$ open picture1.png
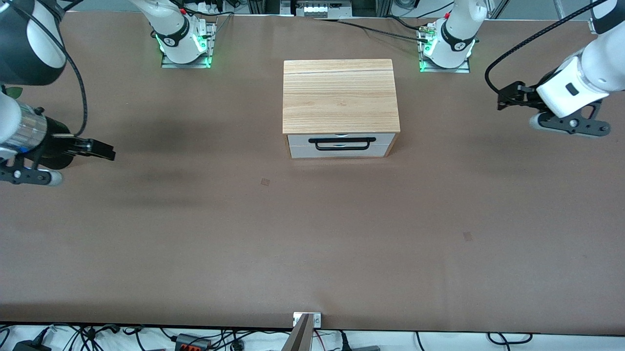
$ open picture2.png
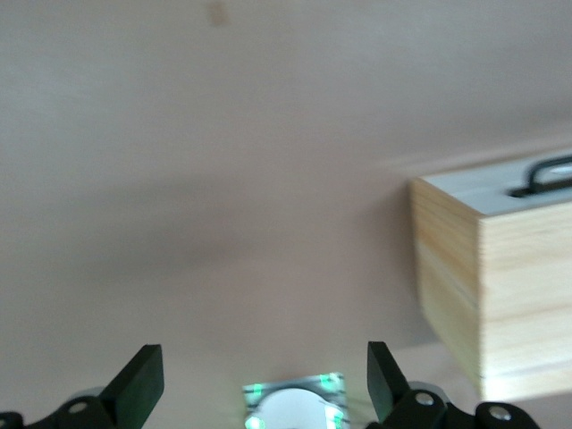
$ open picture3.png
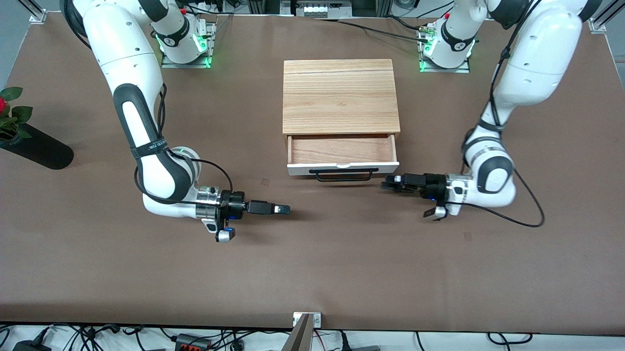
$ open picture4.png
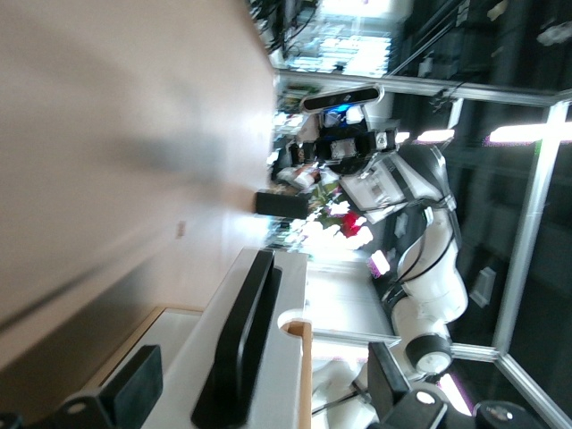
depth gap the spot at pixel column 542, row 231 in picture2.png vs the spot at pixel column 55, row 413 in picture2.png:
26.1 centimeters
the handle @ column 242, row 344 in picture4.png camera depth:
19.5 centimeters
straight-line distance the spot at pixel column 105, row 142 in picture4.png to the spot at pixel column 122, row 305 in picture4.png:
17.3 centimeters
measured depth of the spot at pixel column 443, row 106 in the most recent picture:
141.3 centimeters
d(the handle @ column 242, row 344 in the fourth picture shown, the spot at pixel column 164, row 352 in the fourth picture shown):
21.8 centimeters
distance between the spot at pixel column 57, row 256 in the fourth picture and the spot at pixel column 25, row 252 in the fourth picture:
3.1 centimeters
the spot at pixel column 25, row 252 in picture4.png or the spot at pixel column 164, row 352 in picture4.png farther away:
the spot at pixel column 164, row 352 in picture4.png
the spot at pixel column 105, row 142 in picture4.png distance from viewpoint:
31.0 centimeters
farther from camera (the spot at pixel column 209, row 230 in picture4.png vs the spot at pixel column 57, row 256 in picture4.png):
the spot at pixel column 209, row 230 in picture4.png
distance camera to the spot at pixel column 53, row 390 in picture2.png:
66.3 centimeters
